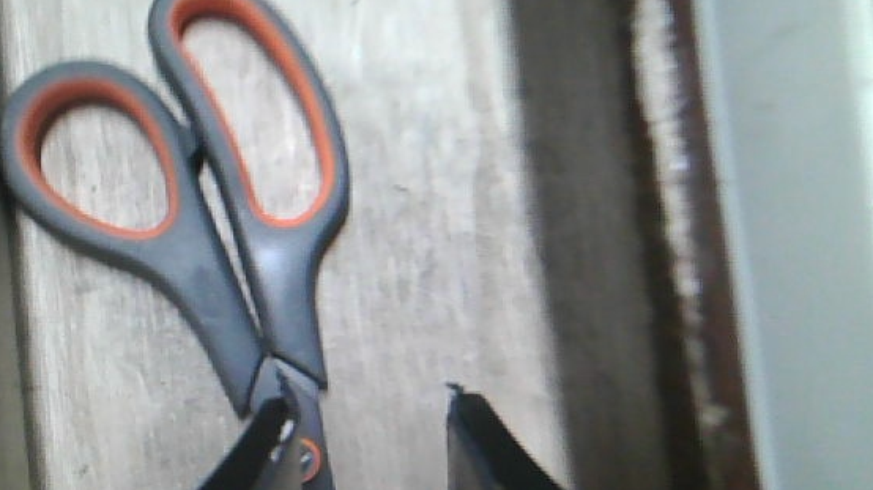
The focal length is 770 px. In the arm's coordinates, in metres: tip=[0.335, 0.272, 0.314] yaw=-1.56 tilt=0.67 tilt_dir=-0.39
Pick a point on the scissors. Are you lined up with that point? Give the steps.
Scissors: at (235, 213)
Where the gripper would land if lowered vertically: (290, 450)
Offset right in the picture ≈ -0.015 m
Offset up in the picture ≈ 0.058 m
Picture right, in the arm's axes = (cos(yaw), sin(yaw)) = (cos(-1.56), sin(-1.56)) = (0.011, -1.000)
Picture up, in the arm's axes = (-sin(yaw), cos(yaw)) = (1.000, 0.011)
Move = offset right · picture right + offset up · picture up = -0.015 · (0.011, -1.000) + 0.058 · (1.000, 0.011) = (0.058, 0.016) m
Goal = tip + move = (0.335, 0.272) + (0.058, 0.016) = (0.393, 0.288) m
Length of the move = √(0.058² + 0.016²) = 0.060 m
Lined up (within 0.02 m)? 0.060 ≥ 0.02, so no
